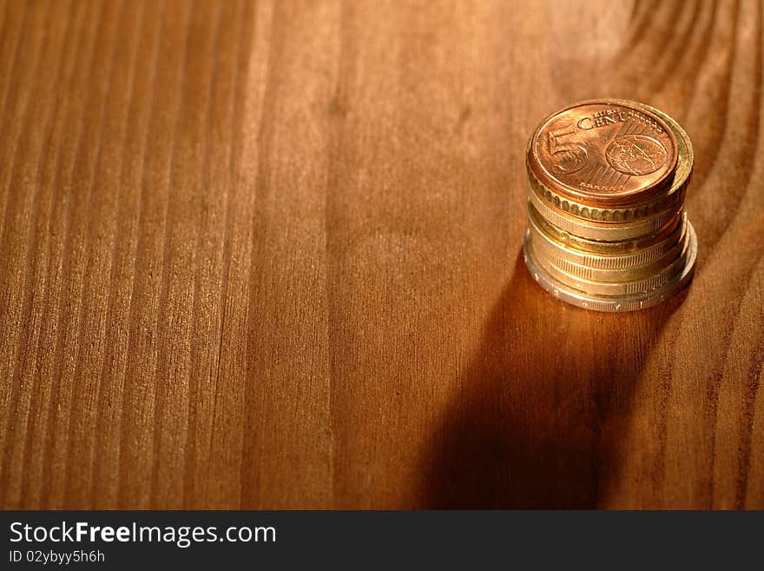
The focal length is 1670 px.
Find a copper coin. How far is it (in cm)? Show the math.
Position in the image: (604, 152)
Endpoints: (530, 150), (677, 156)
Size in pixels = √((677 − 530)² + (156 − 150)²) = 147 px
Real size ≈ 2.1 cm
Depth = focal length × real size / size in pixels = 1670 × 2.1 / 147 = 23.9 cm
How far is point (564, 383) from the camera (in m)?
0.246
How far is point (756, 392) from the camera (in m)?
0.242
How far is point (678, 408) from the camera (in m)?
0.242
